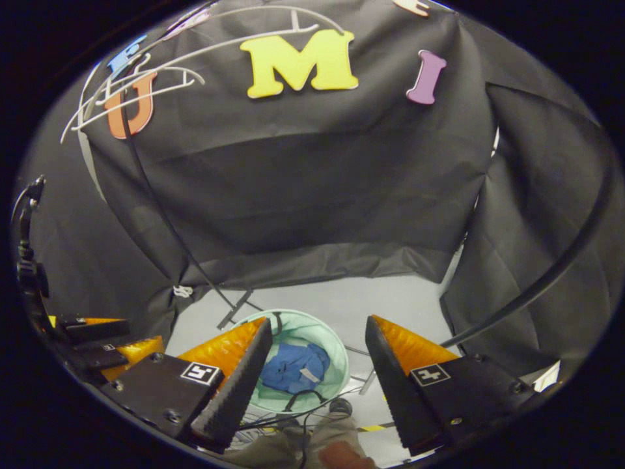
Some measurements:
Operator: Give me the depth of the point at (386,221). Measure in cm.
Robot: 102.0 cm
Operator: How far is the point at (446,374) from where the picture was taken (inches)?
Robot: 2.3 in
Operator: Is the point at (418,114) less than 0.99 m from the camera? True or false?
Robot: true
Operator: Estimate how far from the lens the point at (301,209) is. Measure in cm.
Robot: 87.4 cm
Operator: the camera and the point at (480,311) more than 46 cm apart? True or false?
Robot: true
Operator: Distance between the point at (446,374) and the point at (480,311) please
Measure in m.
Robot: 0.917 m
